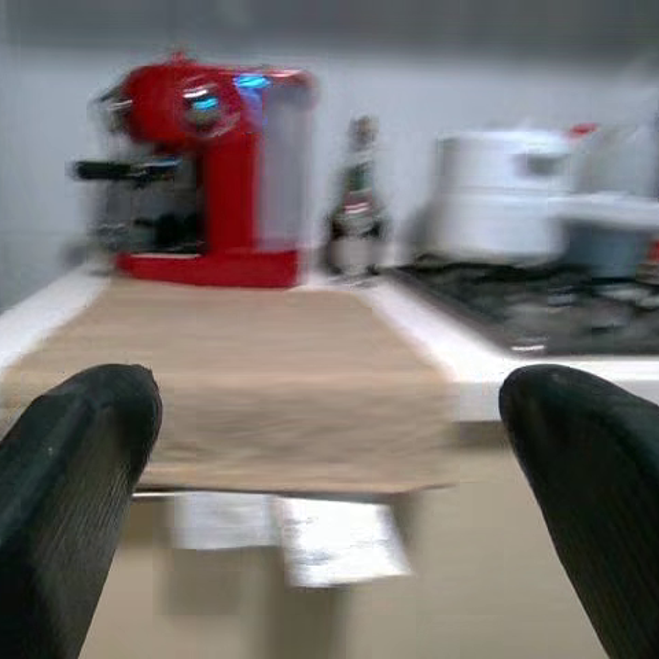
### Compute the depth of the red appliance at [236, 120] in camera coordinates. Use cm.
around 67.7 centimeters

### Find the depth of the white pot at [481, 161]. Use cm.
around 75.4 centimeters

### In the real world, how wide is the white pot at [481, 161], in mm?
around 79 millimeters

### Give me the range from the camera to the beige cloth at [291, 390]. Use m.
around 0.393 meters

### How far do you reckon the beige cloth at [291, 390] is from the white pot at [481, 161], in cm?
around 52.0 centimeters

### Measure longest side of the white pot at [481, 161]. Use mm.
around 172 millimeters

